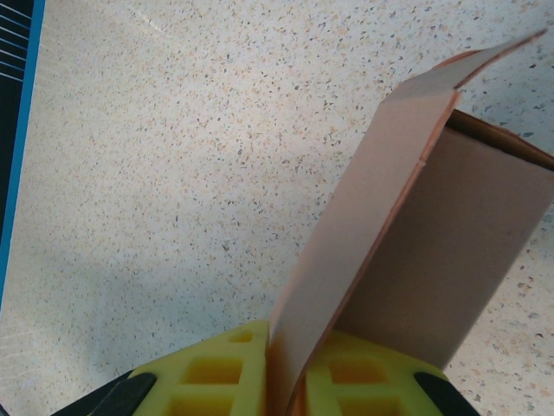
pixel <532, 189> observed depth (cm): 7.7
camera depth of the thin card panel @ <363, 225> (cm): 6.5
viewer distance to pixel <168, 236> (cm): 29.9
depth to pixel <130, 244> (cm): 33.2
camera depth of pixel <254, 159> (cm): 25.0
